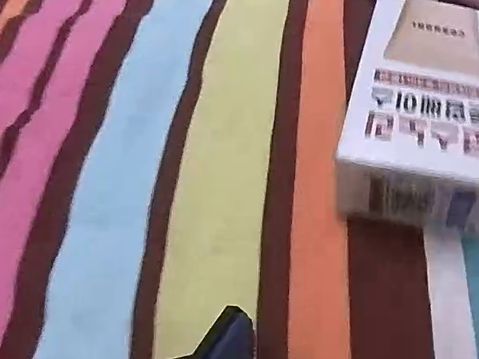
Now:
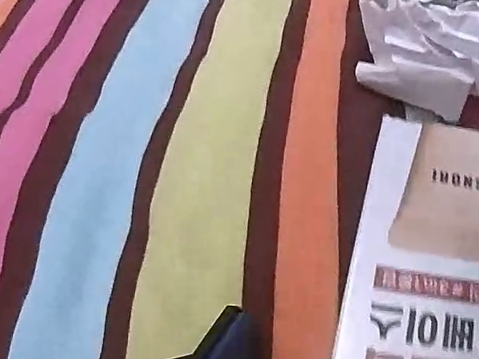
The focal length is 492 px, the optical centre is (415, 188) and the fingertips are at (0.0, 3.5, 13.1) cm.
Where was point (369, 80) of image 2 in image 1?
out of view
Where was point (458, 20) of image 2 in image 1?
out of view
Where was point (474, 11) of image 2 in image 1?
out of view
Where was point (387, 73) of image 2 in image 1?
out of view
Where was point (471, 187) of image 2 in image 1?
[439, 32]
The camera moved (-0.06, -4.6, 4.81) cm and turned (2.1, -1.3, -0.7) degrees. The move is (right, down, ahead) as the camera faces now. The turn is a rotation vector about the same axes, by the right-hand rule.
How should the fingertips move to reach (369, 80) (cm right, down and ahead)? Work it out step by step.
Same point in image 1: out of view, so can't triangulate
Estimated depth ≈ 16.3 cm
Right of the camera = (x - centre x) · depth / focal length = (369 - 415) · 16.3 / 492 = -1.5 cm
Down from the camera = (y - centre y) · depth / focal length = (80 - 188) · 16.3 / 492 = -3.6 cm
From the fingertips = (right, down, depth) - fingertips = (-1.5, -3.6, 16.3) - (0.0, 3.5, 13.1) = (-1.5, -7.1, 3.2) cm
Between the fingers? no
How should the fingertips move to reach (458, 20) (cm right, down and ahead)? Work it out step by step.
Same point in image 1: out of view, so can't triangulate
Estimated depth ≈ 14.1 cm
Right of the camera ≈ 1.3 cm
Down from the camera ≈ -5.0 cm
From the fingertips = (right, down, depth) - fingertips = (1.3, -5.0, 14.1) - (0.0, 3.5, 13.1) = (1.3, -8.5, 1.0) cm
Between the fingers? no
